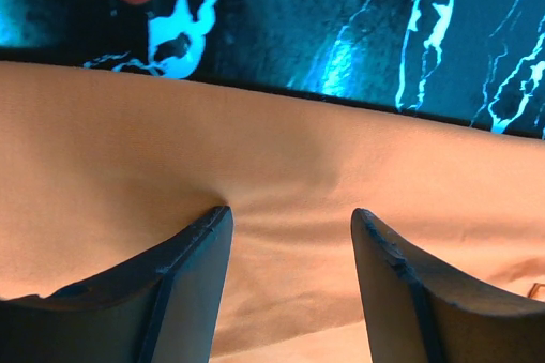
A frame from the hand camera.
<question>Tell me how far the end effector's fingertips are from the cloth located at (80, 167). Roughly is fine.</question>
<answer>Approx. 7 cm.</answer>
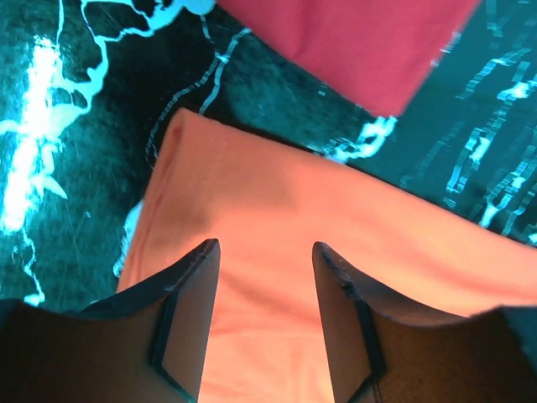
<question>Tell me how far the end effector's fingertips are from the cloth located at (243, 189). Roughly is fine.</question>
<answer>Approx. 3 cm.</answer>
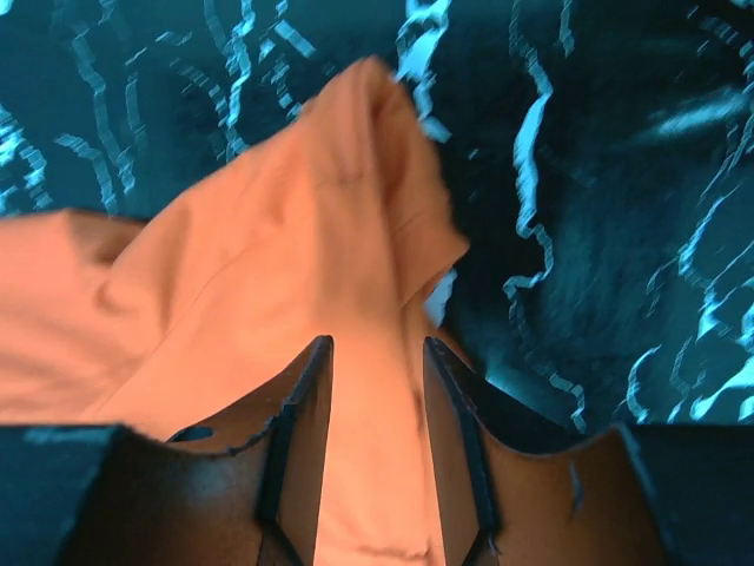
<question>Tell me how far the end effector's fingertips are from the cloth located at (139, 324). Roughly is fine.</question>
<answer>Approx. 12 cm.</answer>
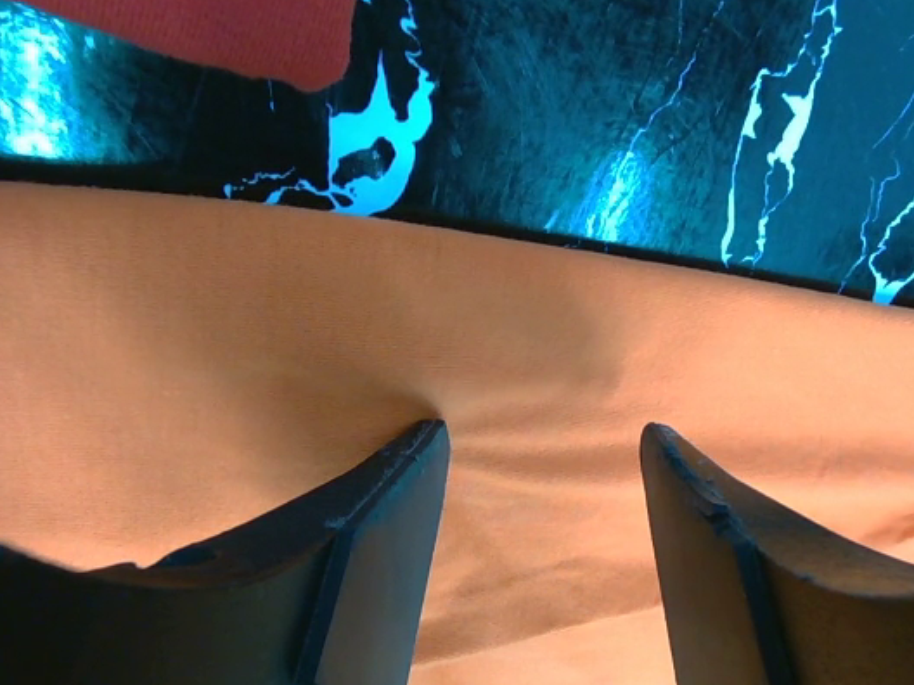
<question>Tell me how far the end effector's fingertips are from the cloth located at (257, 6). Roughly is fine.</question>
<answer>Approx. 10 cm.</answer>
